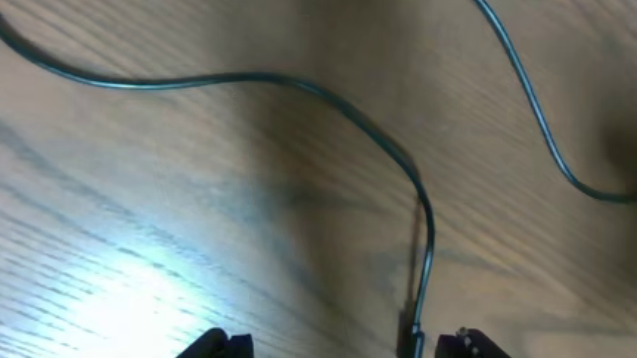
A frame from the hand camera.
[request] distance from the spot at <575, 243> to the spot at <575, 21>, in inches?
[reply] roughly 6.4 in
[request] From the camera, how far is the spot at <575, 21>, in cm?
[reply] About 33.7 cm.
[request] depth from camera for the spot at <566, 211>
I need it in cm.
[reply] The depth is 33.4 cm.
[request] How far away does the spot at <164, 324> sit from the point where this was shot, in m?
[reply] Roughly 0.279 m.
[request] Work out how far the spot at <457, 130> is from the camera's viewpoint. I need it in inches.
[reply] Maybe 12.5 in.
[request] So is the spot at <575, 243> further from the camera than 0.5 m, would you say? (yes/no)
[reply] No
